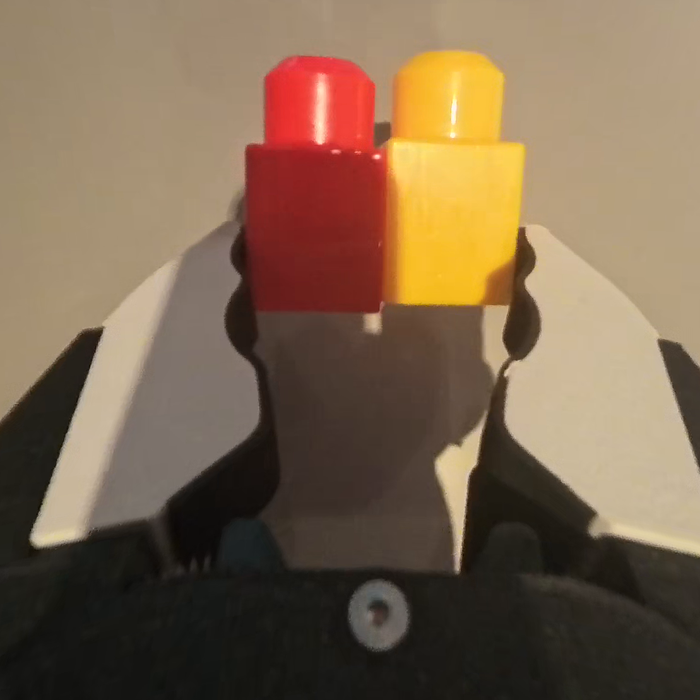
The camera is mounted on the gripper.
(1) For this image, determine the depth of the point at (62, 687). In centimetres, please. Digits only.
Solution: 5.2
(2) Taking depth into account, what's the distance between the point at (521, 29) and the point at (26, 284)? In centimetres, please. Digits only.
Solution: 22.0
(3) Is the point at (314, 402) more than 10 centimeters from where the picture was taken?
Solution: yes
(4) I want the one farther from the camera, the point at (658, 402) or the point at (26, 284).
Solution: point at (26, 284)
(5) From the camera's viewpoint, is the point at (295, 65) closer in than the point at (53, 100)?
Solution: yes
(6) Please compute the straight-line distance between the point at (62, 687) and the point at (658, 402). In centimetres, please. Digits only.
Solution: 7.9
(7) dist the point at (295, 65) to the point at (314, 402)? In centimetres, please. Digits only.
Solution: 11.9
